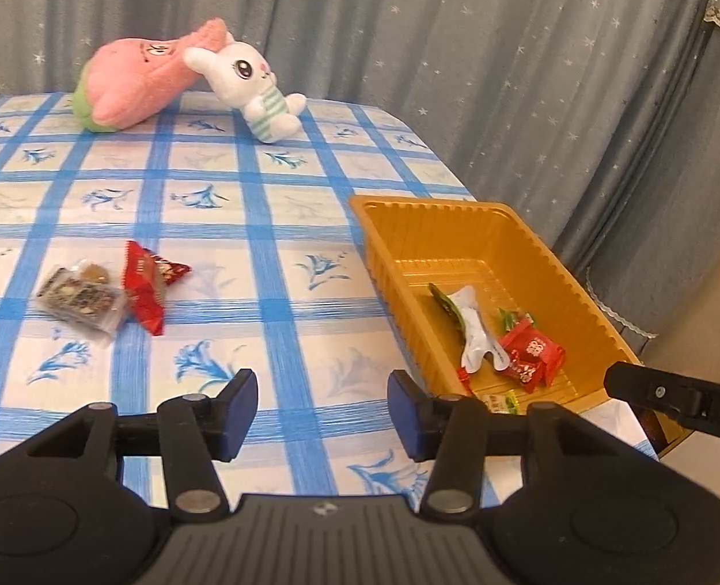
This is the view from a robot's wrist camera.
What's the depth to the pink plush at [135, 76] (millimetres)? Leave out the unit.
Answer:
462
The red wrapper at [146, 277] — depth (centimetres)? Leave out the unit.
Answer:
29.1
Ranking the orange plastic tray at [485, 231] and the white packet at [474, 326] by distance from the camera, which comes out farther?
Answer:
orange plastic tray
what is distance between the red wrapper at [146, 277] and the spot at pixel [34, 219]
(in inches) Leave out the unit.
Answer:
8.2
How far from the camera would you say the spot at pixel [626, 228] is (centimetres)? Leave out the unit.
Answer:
118.6
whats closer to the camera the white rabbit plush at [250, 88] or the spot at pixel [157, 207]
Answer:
spot at pixel [157, 207]
